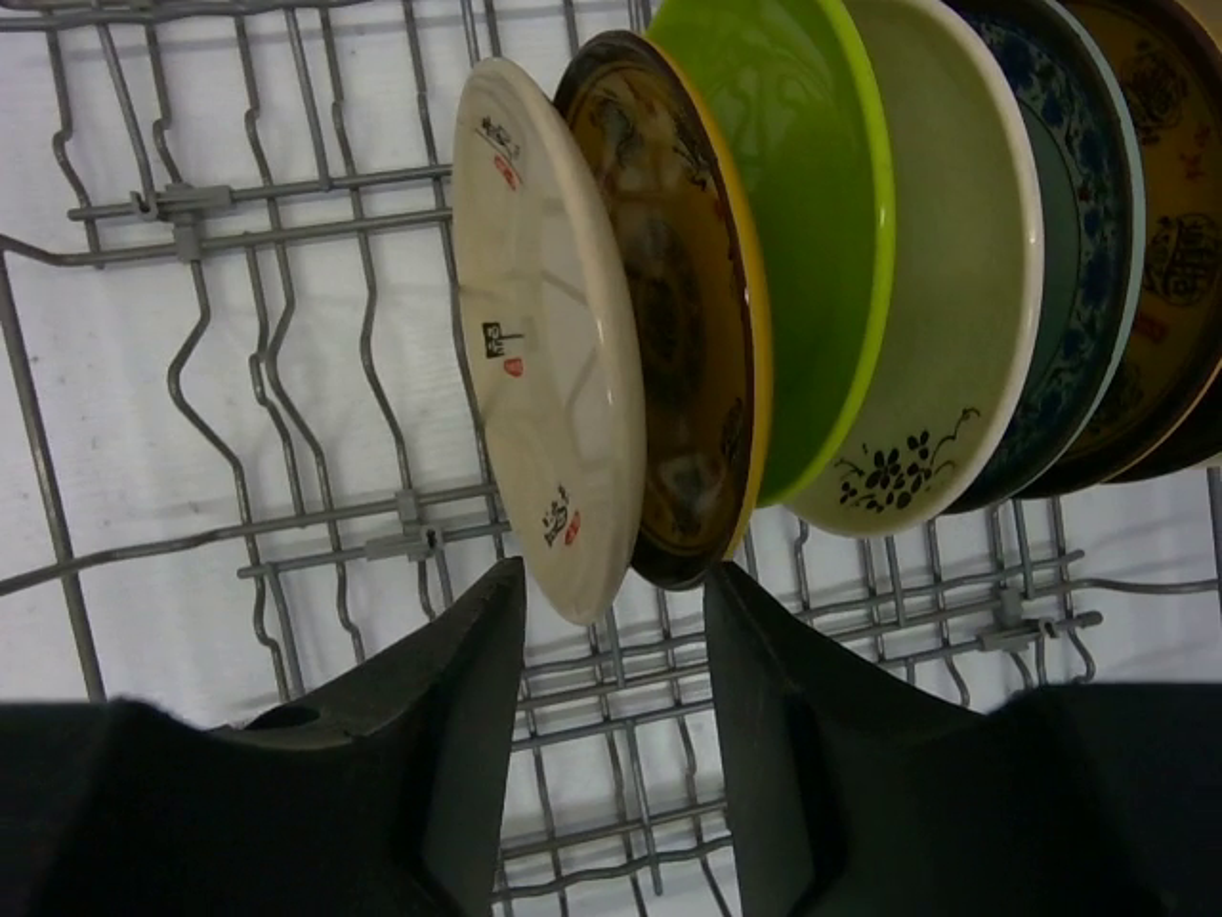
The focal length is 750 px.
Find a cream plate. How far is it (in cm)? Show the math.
Position in the image: (548, 329)
Edge pixels: (503, 60), (596, 617)
Span in the image = √((596 − 503)² + (617 − 60)²) = 565 px
Physical span ≈ 13.1 cm
Distance = focal length × physical span / span in the image = 750 × 13.1 / 565 = 17.4 cm
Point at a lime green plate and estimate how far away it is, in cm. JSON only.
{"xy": [783, 75], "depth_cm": 17.4}
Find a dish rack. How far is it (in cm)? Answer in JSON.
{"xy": [249, 151], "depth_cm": 26.2}
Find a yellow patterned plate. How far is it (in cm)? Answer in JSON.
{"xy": [646, 134], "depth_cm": 19.6}
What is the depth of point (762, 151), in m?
0.18
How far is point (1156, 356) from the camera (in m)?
0.19
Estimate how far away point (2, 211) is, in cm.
25.3
